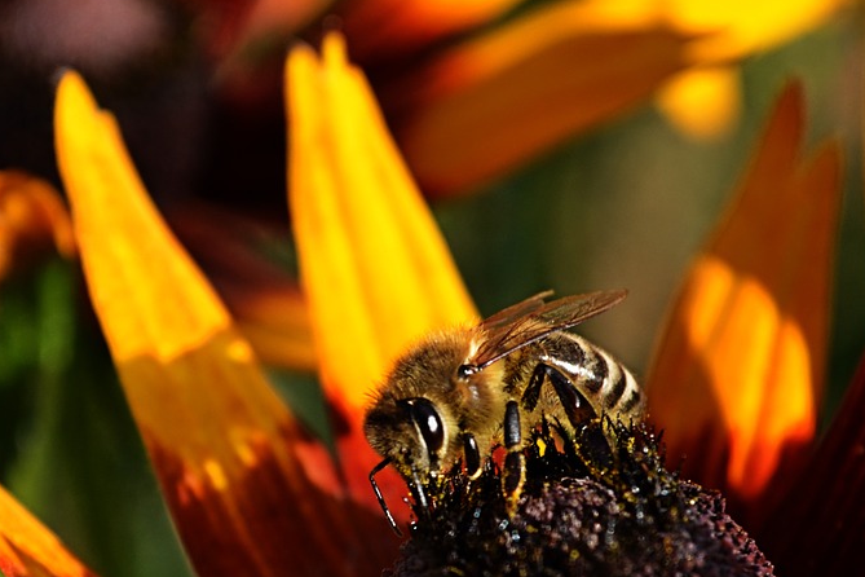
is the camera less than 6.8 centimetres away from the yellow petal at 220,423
No.
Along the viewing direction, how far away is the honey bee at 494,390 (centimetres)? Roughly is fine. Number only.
14
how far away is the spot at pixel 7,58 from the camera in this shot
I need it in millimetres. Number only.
183
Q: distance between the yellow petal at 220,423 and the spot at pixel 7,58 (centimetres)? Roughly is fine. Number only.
4
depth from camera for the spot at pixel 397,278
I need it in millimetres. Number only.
154
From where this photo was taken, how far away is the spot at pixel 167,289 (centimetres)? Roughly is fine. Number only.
15
